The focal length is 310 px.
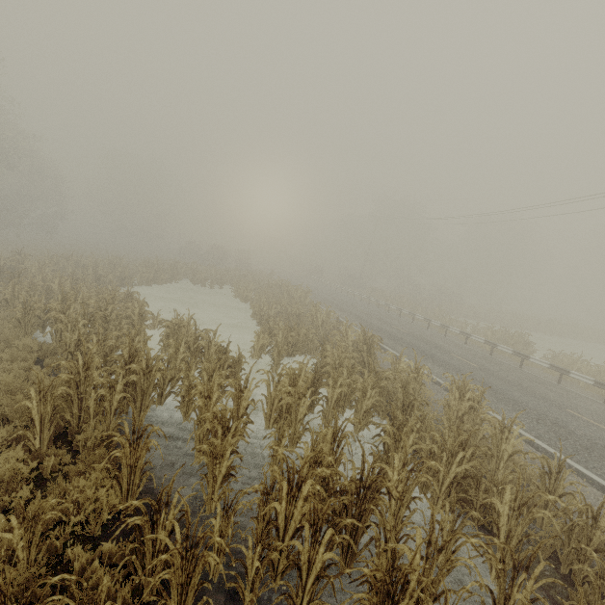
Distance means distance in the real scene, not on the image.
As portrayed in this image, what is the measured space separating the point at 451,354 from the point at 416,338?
274 centimetres

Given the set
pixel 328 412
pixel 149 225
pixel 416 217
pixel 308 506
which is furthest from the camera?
pixel 149 225

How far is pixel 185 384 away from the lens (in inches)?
289

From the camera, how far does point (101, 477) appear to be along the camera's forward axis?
4.80 m

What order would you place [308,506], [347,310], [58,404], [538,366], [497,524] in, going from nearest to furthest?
[308,506] → [497,524] → [58,404] → [538,366] → [347,310]

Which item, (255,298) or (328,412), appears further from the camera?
(255,298)

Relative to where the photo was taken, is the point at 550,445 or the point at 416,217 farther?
the point at 416,217

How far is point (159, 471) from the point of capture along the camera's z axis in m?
5.91

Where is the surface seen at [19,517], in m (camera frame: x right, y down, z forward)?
(-3.98, 3.03, 4.37)

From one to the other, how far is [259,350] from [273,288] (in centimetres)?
1528

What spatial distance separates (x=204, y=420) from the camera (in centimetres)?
610

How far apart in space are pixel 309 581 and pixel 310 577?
0.18 feet

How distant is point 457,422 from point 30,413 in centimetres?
921

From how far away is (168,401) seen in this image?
8.54 m

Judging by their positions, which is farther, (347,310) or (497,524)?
(347,310)

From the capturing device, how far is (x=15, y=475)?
483 centimetres

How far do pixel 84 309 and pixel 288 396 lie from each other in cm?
677

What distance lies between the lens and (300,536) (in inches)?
170
